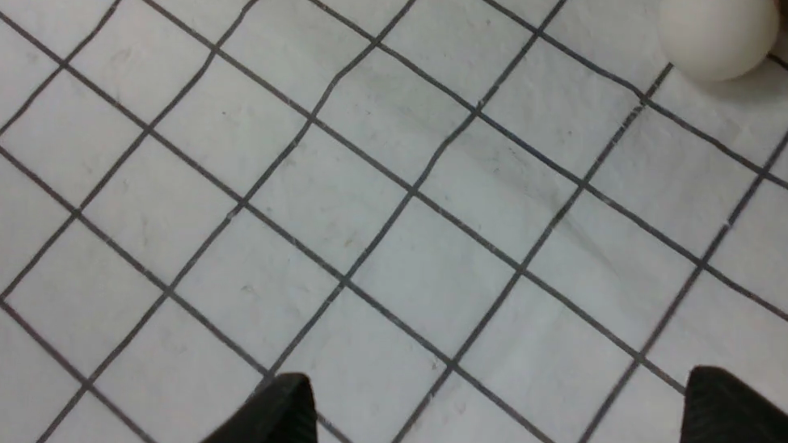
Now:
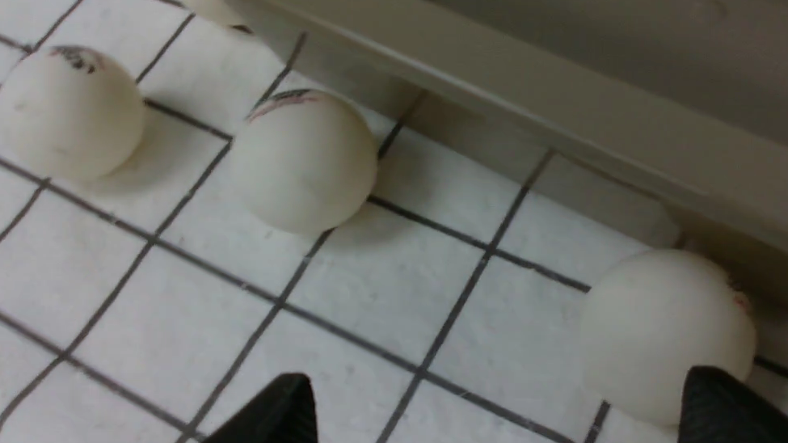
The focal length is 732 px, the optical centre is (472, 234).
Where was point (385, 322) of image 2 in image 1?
out of view
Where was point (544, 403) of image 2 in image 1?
[620, 65]
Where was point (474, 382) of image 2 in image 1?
[573, 45]
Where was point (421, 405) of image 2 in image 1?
[534, 54]
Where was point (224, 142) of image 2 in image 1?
out of view
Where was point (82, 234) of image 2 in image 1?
out of view
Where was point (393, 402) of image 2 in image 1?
[514, 49]
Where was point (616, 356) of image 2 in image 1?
[682, 26]
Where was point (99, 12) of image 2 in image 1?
out of view
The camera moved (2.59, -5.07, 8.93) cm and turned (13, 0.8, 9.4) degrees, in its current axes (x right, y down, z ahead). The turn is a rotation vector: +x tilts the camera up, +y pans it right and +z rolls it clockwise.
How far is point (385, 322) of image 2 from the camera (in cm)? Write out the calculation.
In image 1: out of view, so can't triangulate
Depth ~ 20.2 cm
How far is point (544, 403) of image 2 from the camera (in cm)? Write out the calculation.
In image 1: (620, 65)
Lens distortion: small
With the camera's turn undone = (620, 65) rotated by (-13, -0.8, -9.4) degrees = (590, 213)
Disparity in y = 213 - 403 = -190 px
Pixels from centre = 213 - 234 = -21 px
Depth = (focal length * move down - pixels from centre * move ahead) / disparity = (732 * (-5.07) - (-21) * 8.93) / (-190) = (-3711.24 - (-187.53)) / (-190) = -3523.71 / (-190) = 18.5 cm
